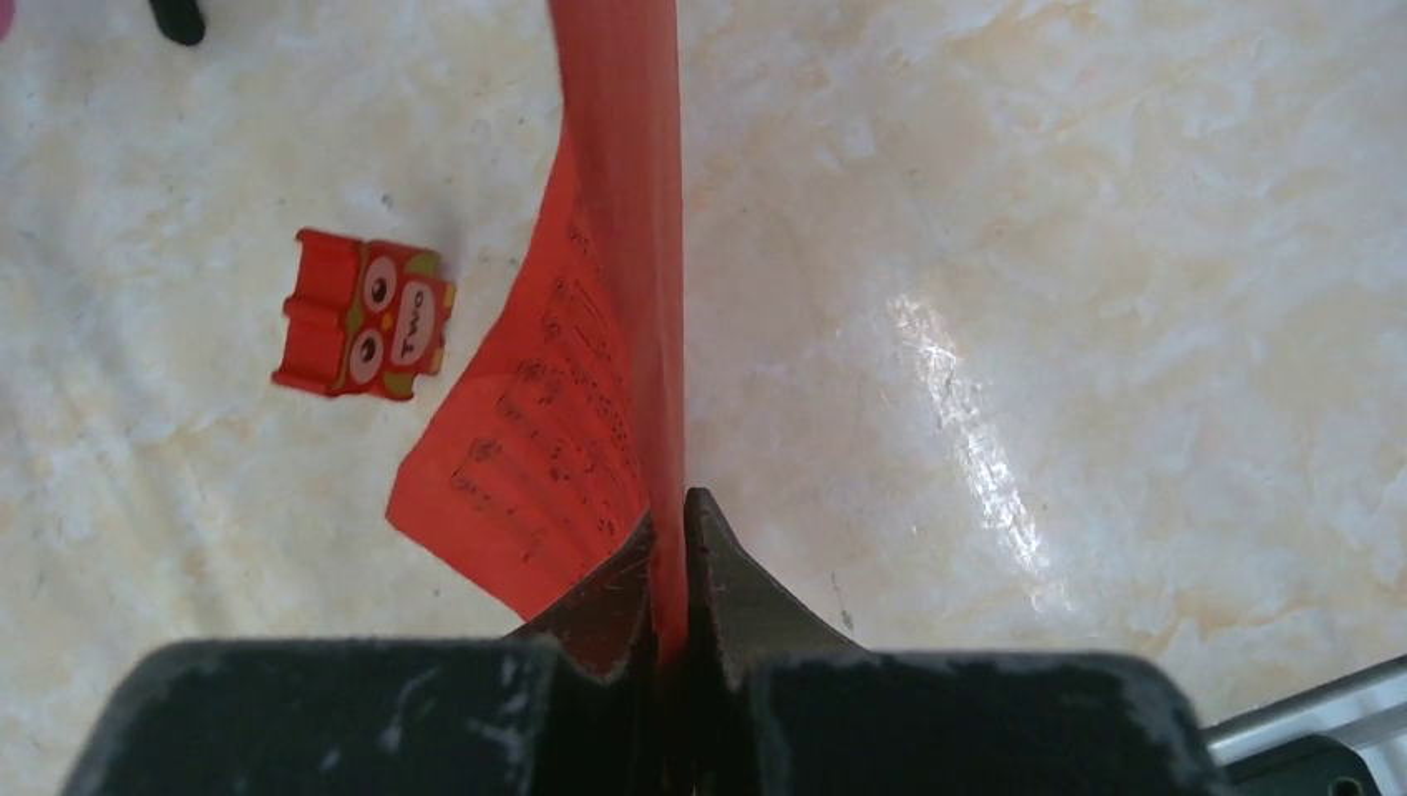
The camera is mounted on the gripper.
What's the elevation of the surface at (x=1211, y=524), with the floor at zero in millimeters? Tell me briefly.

Its height is 0 mm.

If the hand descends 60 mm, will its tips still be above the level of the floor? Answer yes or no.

Yes

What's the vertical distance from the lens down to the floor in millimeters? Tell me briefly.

The camera is at 264 mm.

